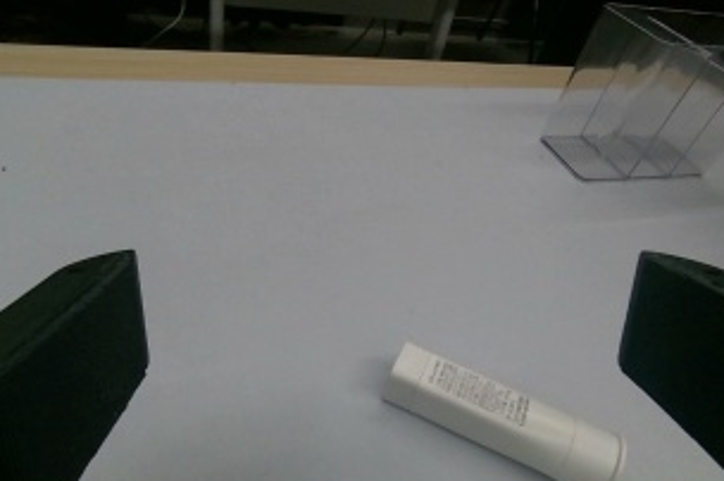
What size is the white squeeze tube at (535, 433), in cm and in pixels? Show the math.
Real size ≈ 9.1 cm
Endpoints: (393, 366), (617, 472)
Size in pixels = √((617 − 393)² + (472 − 366)²) = 248 px
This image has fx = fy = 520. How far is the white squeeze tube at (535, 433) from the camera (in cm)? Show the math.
Depth = focal length × real size / size in pixels = 520 × 9.1 / 248 = 19.1 cm
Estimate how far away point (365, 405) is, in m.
0.214
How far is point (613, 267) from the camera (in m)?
0.309
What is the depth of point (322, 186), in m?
0.316
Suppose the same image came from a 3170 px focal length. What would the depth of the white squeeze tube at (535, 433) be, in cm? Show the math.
Depth = focal length × real size / size in pixels = 3170 × 9.1 / 248 = 116.3 cm
